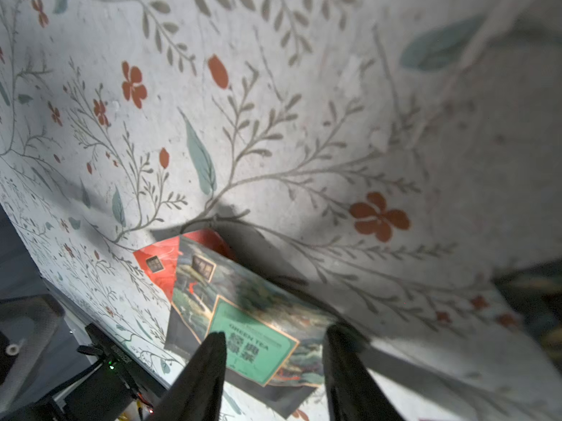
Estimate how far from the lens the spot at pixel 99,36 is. It's about 3.8 in away.
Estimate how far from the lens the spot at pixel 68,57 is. It's about 4.5 in away.
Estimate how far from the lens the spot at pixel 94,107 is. It's about 4.8 in away.
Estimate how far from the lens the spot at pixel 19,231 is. It's about 15.2 in away.
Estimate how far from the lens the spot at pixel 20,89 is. It's about 6.3 in away.
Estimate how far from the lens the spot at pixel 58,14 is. It's about 4.2 in away.
